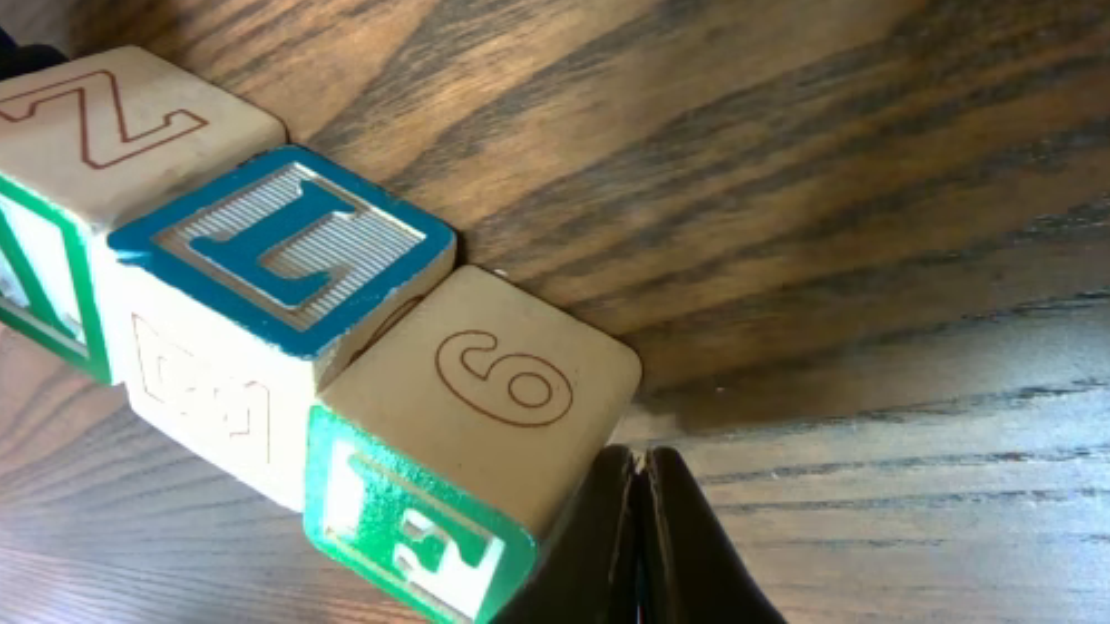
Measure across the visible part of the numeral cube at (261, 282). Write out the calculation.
Actual size ≈ 4.2 cm
Opposite edges: (167, 432), (334, 166)
Size in the image = √((334 − 167)² + (432 − 166)²) = 314 px
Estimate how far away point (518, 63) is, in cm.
8.2
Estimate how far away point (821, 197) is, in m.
0.076
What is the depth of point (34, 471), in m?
0.240
